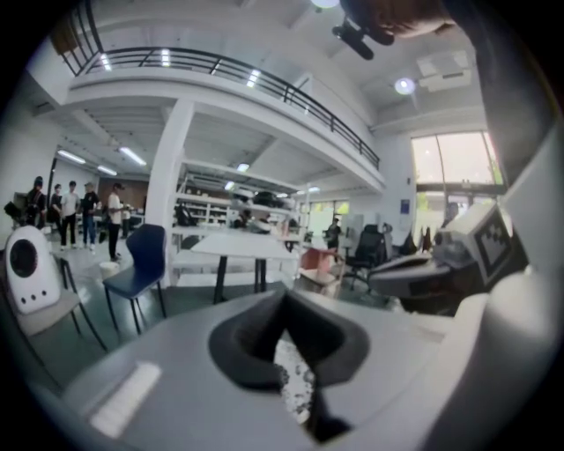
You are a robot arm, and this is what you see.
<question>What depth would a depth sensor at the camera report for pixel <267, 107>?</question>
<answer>147 centimetres</answer>
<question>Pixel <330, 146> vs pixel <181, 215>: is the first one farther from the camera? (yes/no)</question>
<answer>yes</answer>
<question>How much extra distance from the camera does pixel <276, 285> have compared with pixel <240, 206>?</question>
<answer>35 centimetres</answer>
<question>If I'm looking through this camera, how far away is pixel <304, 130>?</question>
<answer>183 centimetres</answer>
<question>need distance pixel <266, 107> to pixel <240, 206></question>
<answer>145 centimetres</answer>
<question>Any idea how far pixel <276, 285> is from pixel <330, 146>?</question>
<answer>259 centimetres</answer>
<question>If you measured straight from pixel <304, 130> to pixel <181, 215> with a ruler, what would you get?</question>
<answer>223 centimetres</answer>
